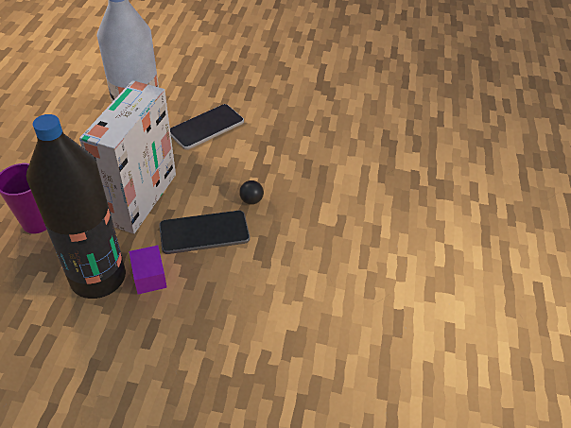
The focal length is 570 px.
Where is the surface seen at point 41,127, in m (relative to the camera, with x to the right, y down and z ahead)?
(-0.285, -0.102, 0.663)

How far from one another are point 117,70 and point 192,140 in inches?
8.40

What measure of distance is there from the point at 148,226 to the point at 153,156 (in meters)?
0.121

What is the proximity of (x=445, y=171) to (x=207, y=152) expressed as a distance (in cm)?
45.5

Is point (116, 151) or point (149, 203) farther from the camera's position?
point (149, 203)

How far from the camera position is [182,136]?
1117 millimetres

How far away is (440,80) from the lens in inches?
50.94

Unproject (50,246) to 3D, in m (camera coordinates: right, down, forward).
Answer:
(-0.387, 0.053, 0.936)

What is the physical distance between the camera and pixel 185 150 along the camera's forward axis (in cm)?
110.3

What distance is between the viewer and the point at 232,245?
0.954 metres

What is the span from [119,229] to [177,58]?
0.512m

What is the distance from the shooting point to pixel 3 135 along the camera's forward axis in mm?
1106

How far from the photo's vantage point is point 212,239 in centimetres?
95.2

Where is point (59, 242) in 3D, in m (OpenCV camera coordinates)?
(-0.309, 0.039, 0.775)

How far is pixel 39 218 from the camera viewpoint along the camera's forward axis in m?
0.927

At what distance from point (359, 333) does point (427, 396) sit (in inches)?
5.02

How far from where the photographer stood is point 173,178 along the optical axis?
3.448ft

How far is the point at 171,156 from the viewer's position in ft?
3.328

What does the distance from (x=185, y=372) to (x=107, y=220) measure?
0.786ft
